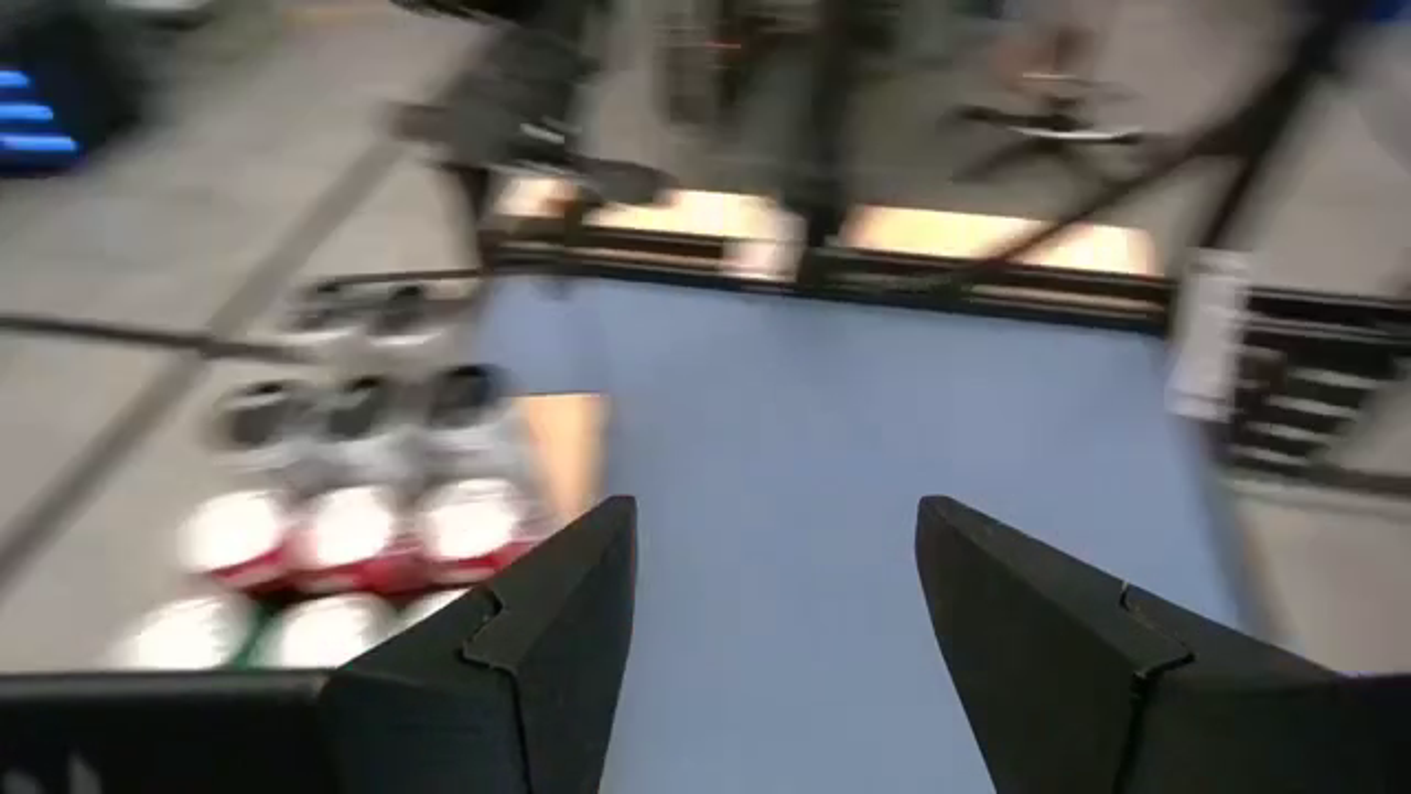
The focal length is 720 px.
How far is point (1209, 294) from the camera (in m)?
0.639
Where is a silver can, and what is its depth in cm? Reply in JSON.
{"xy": [261, 422], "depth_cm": 42.4}
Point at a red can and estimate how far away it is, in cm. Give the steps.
Pixel: (349, 550)
Opposite edges: (294, 539), (413, 539)
Size in pixels = 413 - 294 = 119 px
Real size ~ 6.9 cm
Distance from the camera = focal length * real size / size in pixels = 720 * 6.9 / 119 = 41.7 cm
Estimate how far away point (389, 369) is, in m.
0.485
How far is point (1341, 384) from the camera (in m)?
0.686
